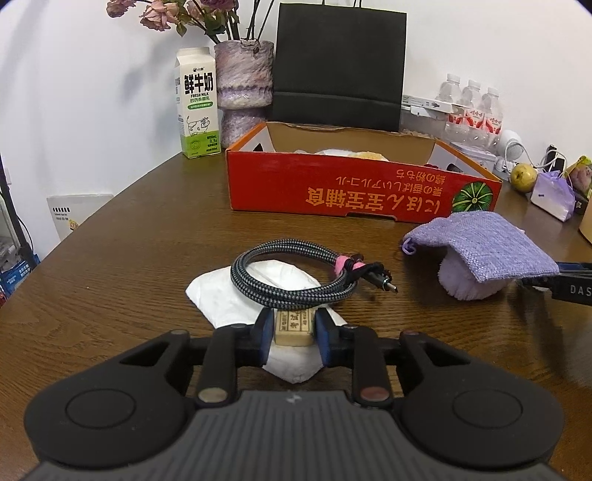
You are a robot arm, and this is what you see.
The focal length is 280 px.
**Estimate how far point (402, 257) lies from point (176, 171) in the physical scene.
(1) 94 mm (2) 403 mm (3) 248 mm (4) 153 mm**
2

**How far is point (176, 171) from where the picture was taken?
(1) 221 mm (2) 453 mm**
2

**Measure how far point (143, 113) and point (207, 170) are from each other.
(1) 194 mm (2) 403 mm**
2

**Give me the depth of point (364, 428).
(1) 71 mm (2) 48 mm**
2

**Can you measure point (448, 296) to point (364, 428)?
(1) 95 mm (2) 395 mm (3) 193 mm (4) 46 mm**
3

